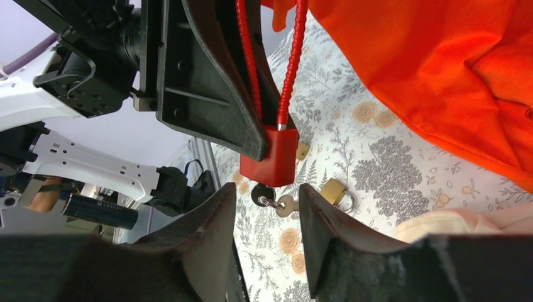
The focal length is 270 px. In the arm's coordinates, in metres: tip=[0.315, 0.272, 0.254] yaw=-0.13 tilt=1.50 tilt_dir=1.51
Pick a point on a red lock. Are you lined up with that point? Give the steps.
Red lock: pixel (271, 171)
Spot straight below the gripper: (267, 187)
Gap right in the image ≈ 0.007 m
Gap up in the image ≈ 0.005 m
Image right, in the arm's axes = (cos(yaw), sin(yaw)) = (cos(-0.13), sin(-0.13)) = (0.992, -0.130)
Image up, in the arm's axes = (-sin(yaw), cos(yaw)) = (0.130, 0.992)
Move = gap right × image right + gap up × image up = 0.007 × (0.992, -0.130) + 0.005 × (0.130, 0.992) = (0.008, 0.004) m
New position = tip + move = (0.315, 0.272) + (0.008, 0.004) = (0.323, 0.276) m
Length of the move = √(0.008² + 0.004²) = 0.009 m
Lined up (within 0.02 m)? 0.009 < 0.02, so yes
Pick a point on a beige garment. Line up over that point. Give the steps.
Beige garment: pixel (510, 220)
Spot straight below the gripper: (267, 187)
Gap right in the image ≈ 0.089 m
Gap up in the image ≈ 0.016 m (measured parallel to the ground, though from here the point appears below the landing spot)
Image right, in the arm's axes = (cos(yaw), sin(yaw)) = (cos(-0.13), sin(-0.13)) = (0.992, -0.130)
Image up, in the arm's axes = (-sin(yaw), cos(yaw)) = (0.130, 0.992)
Move = gap right × image right + gap up × image up = 0.089 × (0.992, -0.130) + 0.016 × (0.130, 0.992) = (0.090, 0.004) m
New position = tip + move = (0.315, 0.272) + (0.090, 0.004) = (0.405, 0.276) m
Length of the move = √(0.090² + 0.004²) = 0.090 m
Lined up before moving (within 0.02 m)? 0.090 ≥ 0.02, so no
